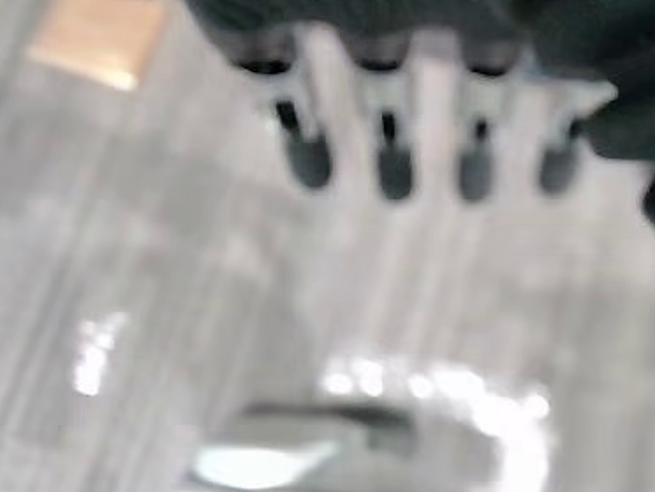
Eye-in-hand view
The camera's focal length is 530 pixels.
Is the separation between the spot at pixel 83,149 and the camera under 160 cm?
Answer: Yes
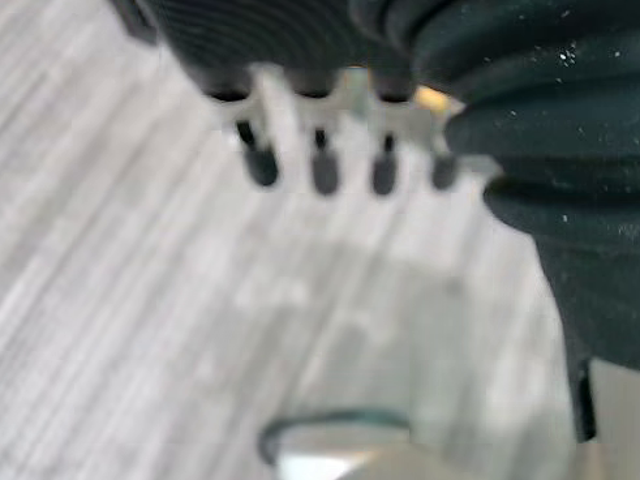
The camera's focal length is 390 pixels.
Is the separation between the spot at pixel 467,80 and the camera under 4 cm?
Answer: No
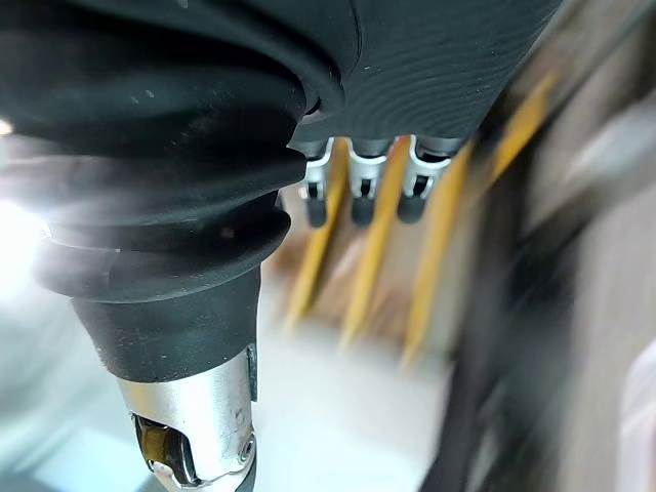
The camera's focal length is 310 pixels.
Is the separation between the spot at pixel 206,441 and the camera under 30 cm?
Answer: Yes
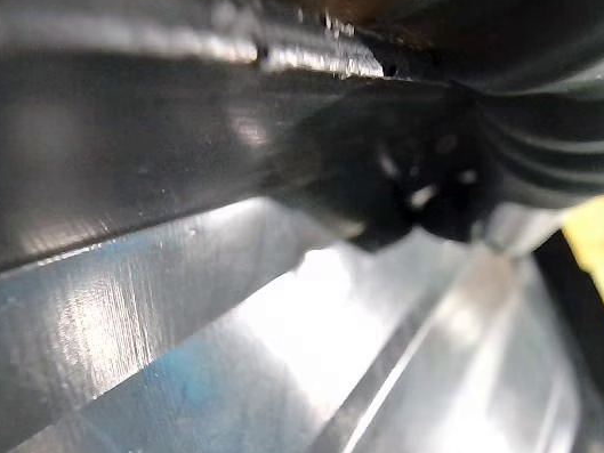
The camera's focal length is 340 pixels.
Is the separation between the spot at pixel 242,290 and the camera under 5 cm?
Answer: No
